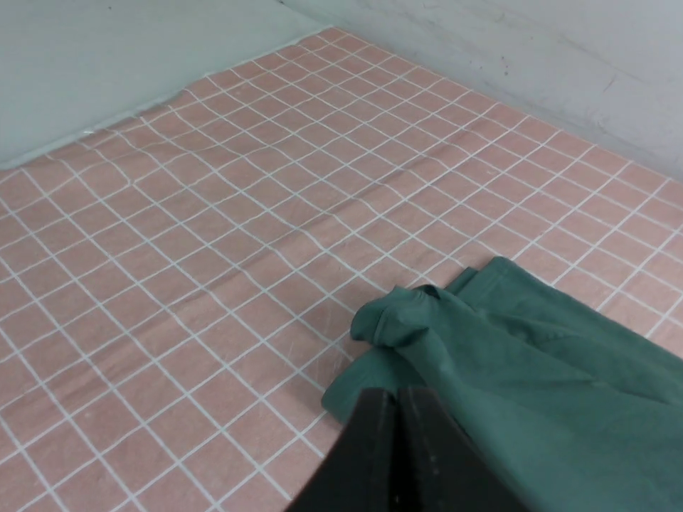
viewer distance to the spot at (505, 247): 66.8 centimetres.
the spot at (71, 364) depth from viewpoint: 58.7 centimetres.
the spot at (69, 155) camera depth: 83.7 centimetres.
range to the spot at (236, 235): 70.7 centimetres.
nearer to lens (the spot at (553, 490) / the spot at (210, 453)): The spot at (553, 490).
